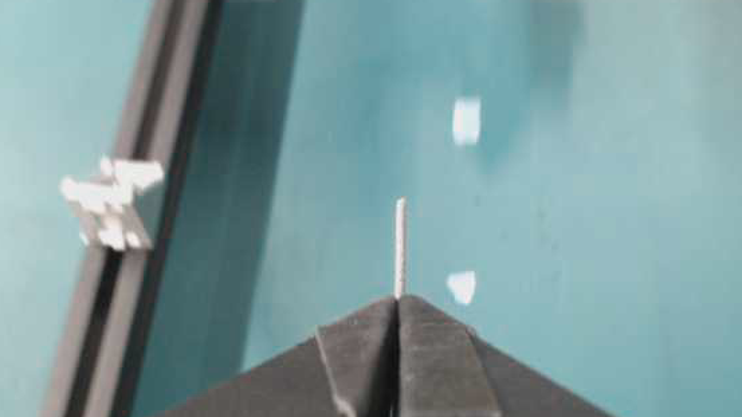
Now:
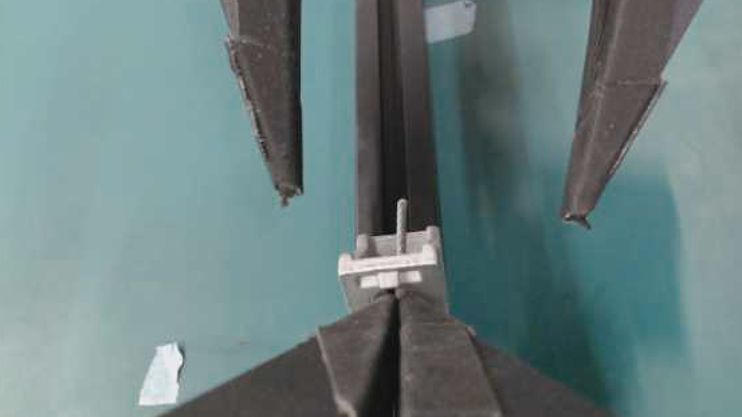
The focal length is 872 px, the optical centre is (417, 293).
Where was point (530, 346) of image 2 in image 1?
[238, 260]
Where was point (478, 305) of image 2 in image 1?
[211, 222]
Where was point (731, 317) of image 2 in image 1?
[382, 266]
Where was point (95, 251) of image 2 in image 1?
out of view
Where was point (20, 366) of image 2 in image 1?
out of view
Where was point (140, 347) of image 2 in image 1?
out of view
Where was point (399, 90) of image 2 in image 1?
[179, 51]
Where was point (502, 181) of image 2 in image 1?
[258, 130]
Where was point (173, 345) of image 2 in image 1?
out of view
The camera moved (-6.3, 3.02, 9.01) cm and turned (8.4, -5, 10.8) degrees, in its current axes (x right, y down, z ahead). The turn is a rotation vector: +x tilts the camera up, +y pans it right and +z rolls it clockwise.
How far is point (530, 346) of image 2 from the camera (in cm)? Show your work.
Same point in image 1: (238, 260)
Lens distortion: small
Corrected for the turn = (238, 260) rotated by (-8.4, 5, -10.8) degrees = (324, 414)
Parallax in x = 324 - 530 = -206 px
Pixels from centre = 324 - 417 = -93 px
Depth = (focal length * move right - pixels from centre * move ahead) / parallax = (872 * (-6.3) - (-93) * 9.01) / (-206) = (-5493.6 - (-837.93)) / (-206) = -4655.67 / (-206) = 22.6 cm
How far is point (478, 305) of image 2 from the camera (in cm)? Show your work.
Same point in image 1: (211, 222)
Lens distortion: small
Corrected for the turn = (211, 222) rotated by (-8.4, 5, -10.8) degrees = (292, 382)
Parallax in x = 292 - 478 = -186 px
Pixels from centre = 292 - 417 = -125 px
Depth = (focal length * move right - pixels from centre * move ahead) / parallax = (872 * (-6.3) - (-125) * 9.01) / (-186) = (-5493.6 - (-1126.25)) / (-186) = -4367.35 / (-186) = 23.5 cm
